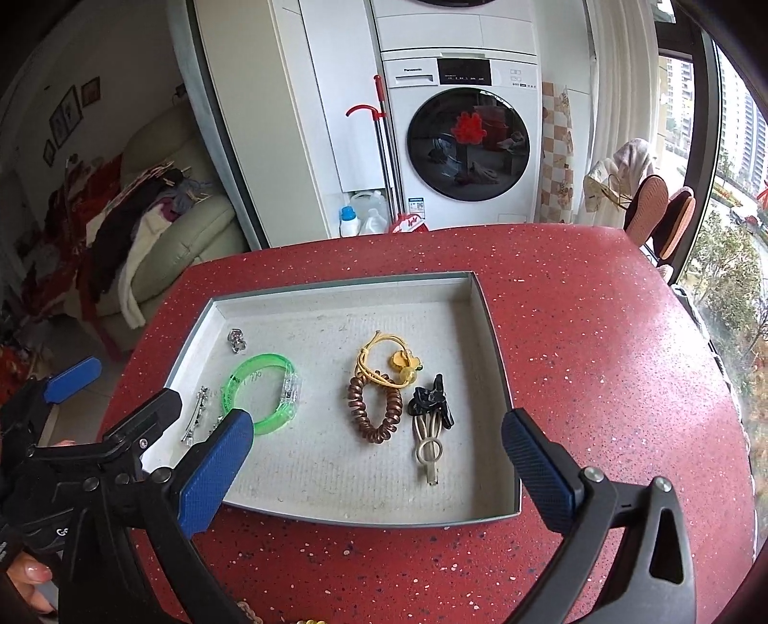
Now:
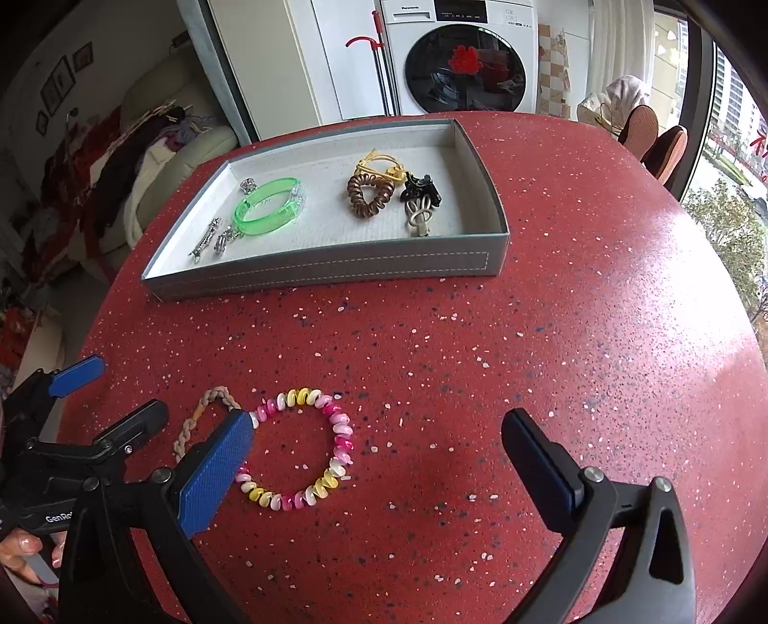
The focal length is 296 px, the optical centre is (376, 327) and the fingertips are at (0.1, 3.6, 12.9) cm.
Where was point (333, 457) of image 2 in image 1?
out of view
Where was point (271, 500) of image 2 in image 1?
out of view
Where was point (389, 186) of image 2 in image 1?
[396, 398]
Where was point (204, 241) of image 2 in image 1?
[195, 420]
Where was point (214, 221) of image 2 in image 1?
[203, 391]
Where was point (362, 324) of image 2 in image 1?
[367, 570]
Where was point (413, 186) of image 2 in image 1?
[422, 405]
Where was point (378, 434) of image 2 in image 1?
out of view
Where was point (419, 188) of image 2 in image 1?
[429, 406]
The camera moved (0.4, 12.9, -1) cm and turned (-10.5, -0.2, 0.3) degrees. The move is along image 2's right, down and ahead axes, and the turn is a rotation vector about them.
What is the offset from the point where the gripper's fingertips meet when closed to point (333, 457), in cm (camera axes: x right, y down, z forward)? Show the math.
In image 1: out of view, so can't triangulate
Estimated depth ≈ 13.2 cm
Right of the camera ≈ -2.1 cm
Down from the camera ≈ 6.3 cm
Offset = (right, down, depth) - fingertips = (-2.1, 6.3, 13.2) - (0.1, 3.6, 12.9) = (-2.2, 2.7, 0.3) cm
Between the fingers? no
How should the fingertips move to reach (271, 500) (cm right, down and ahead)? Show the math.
In image 1: out of view, so can't triangulate
Estimated depth ≈ 12.6 cm
Right of the camera ≈ -5.4 cm
Down from the camera ≈ 8.9 cm
Offset = (right, down, depth) - fingertips = (-5.4, 8.9, 12.6) - (0.1, 3.6, 12.9) = (-5.5, 5.3, -0.3) cm
Between the fingers? no
